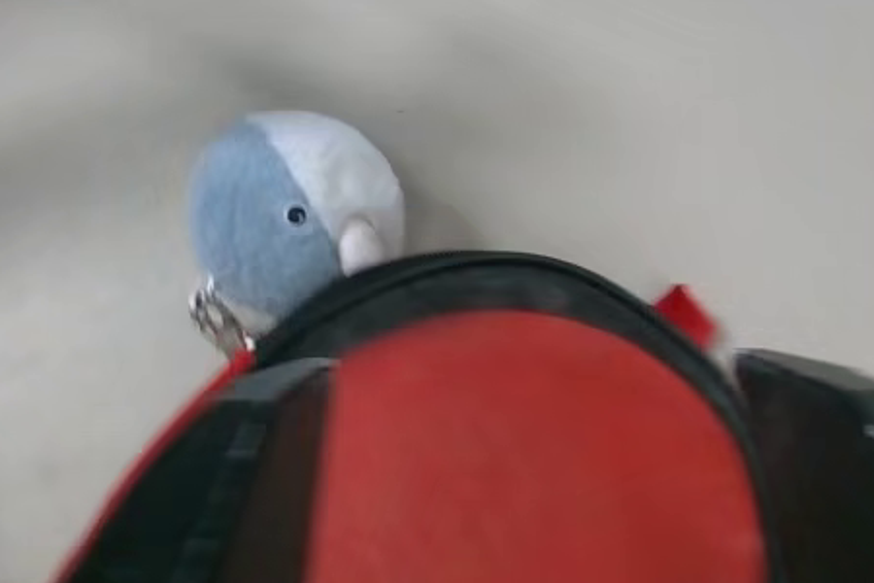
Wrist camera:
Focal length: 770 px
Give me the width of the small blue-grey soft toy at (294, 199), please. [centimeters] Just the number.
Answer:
6.7
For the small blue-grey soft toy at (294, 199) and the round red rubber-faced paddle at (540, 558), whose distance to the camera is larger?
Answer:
small blue-grey soft toy
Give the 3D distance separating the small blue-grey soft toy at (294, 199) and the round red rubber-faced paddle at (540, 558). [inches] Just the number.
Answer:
4.9
